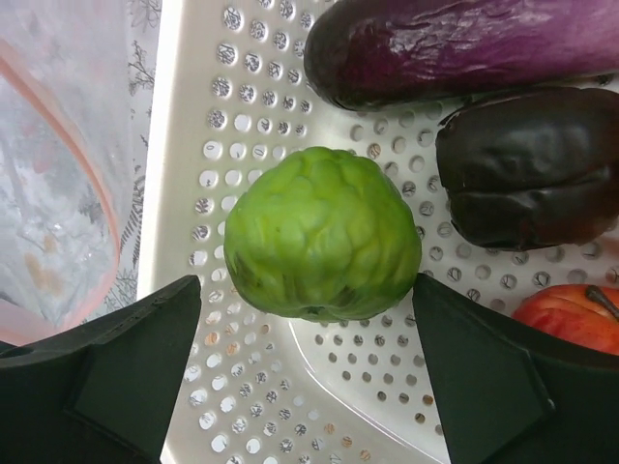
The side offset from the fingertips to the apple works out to 8 cm to the right.
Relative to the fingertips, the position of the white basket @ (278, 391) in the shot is lower.
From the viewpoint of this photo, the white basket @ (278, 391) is 21 cm away.
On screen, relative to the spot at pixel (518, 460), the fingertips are higher.
